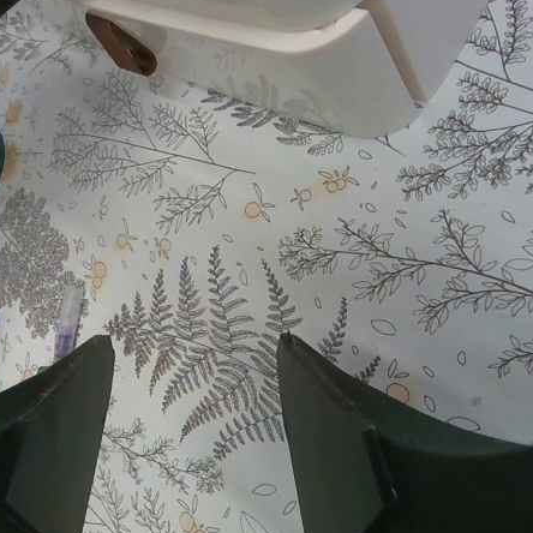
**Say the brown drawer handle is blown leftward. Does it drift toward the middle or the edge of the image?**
the edge

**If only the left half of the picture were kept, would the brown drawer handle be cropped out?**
no

